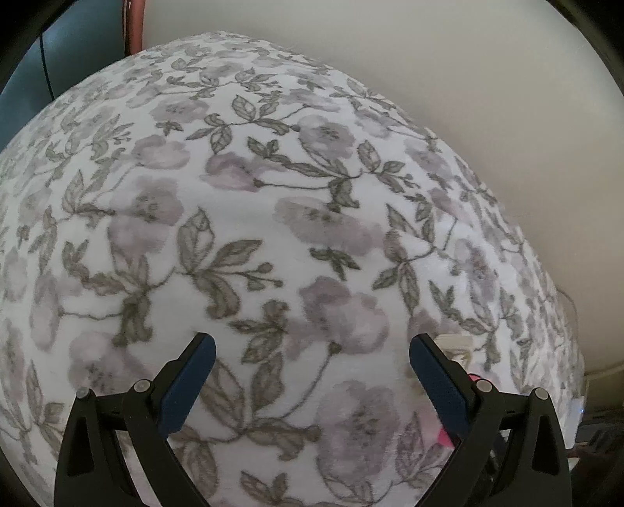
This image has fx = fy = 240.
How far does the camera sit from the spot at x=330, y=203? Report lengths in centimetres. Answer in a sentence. I'd say 18.2 centimeters.
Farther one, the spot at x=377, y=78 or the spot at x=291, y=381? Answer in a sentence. I'd go with the spot at x=377, y=78.
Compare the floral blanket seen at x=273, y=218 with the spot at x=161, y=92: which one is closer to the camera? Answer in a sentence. That's the floral blanket seen at x=273, y=218.
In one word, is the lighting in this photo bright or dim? Dim
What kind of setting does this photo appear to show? A bed beside a wall
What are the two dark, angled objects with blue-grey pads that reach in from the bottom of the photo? They are the fingers of a gripper.
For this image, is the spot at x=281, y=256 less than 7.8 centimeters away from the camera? nope
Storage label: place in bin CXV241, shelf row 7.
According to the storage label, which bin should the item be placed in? The item should be placed in bin CXV241.
